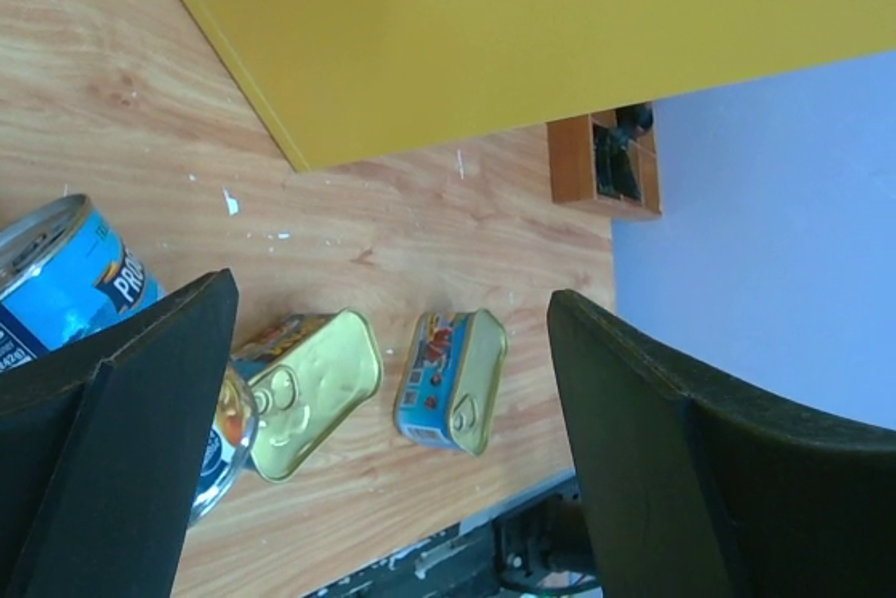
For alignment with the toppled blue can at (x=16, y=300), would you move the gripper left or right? For the toppled blue can at (x=16, y=300), it's left.
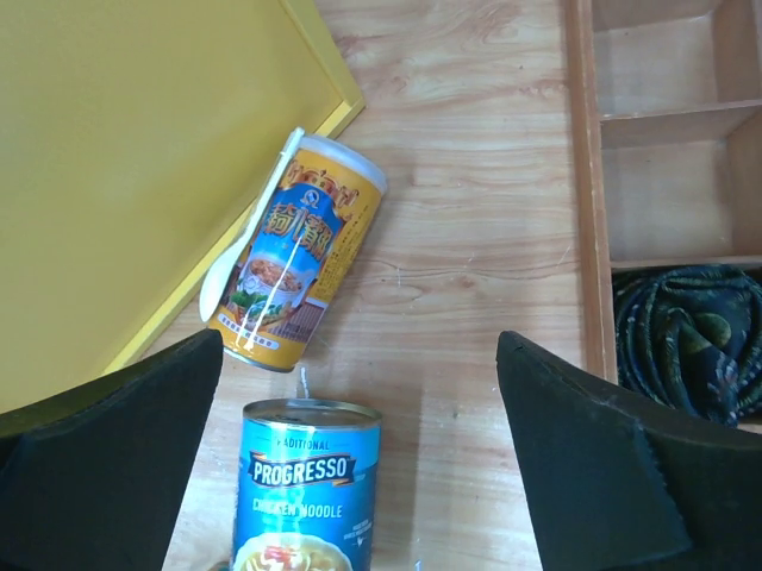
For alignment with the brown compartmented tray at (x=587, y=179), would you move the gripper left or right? For the brown compartmented tray at (x=587, y=179), it's right.
